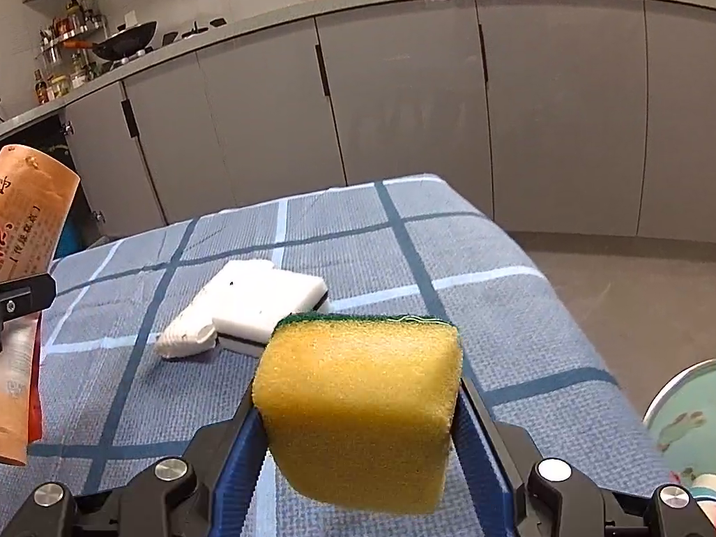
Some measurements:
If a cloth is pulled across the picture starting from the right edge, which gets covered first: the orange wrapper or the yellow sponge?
the yellow sponge
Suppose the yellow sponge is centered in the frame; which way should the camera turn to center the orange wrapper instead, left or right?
left
